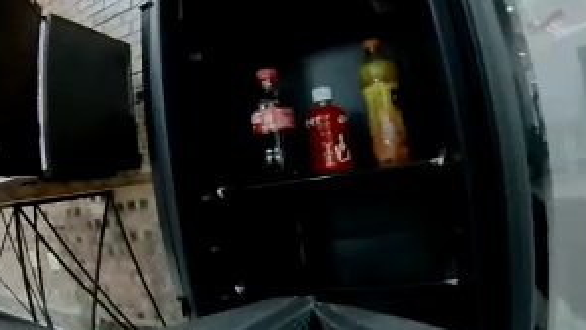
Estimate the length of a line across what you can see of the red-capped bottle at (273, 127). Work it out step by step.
Actual size ≈ 15.6 cm
Opposite edges: (273, 70), (273, 176)
Size in pixels = 176 - 70 = 106 px
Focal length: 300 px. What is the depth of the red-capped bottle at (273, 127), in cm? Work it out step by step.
Distance = focal length × actual size / size in pixels = 300 × 15.6 / 106 = 44.2 cm
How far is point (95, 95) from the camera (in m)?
0.81
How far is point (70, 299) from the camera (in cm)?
123.5
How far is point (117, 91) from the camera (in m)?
0.89
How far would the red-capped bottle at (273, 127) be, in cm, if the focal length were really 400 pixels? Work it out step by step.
Distance = focal length × actual size / size in pixels = 400 × 15.6 / 106 = 58.9 cm
